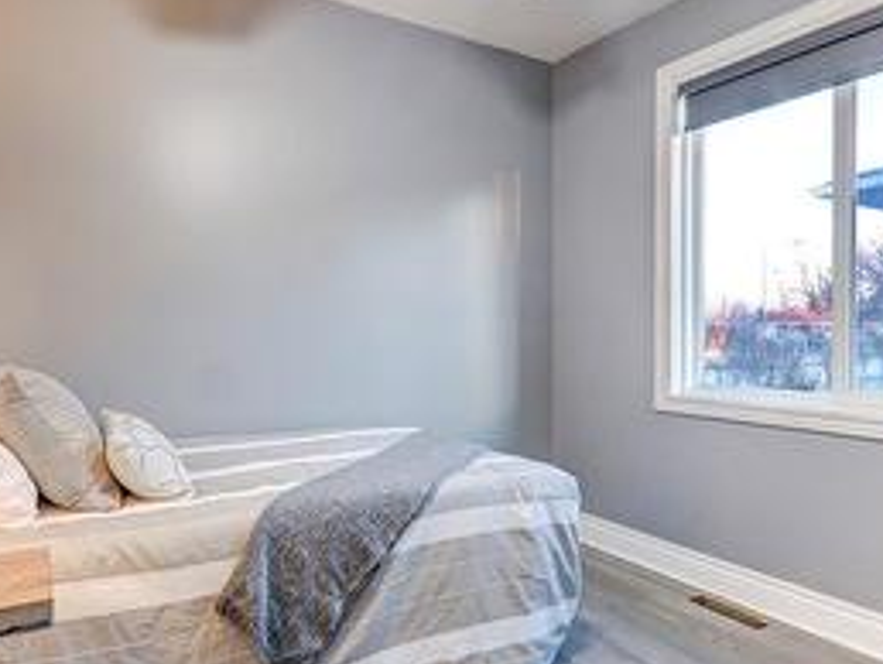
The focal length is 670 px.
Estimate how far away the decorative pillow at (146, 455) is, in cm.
180.6
